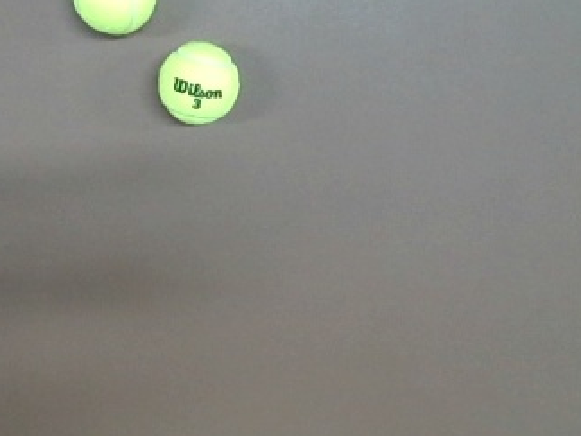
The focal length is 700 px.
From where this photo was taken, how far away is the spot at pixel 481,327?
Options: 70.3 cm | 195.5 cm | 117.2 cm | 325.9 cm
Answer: 70.3 cm
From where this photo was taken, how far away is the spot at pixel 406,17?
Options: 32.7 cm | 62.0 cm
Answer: 62.0 cm
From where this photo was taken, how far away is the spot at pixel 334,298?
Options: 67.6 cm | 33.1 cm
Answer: 67.6 cm
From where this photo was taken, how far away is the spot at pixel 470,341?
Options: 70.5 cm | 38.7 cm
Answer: 70.5 cm
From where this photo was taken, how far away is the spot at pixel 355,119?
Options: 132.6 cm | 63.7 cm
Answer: 63.7 cm
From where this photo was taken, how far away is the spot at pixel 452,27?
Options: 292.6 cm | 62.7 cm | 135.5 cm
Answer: 62.7 cm
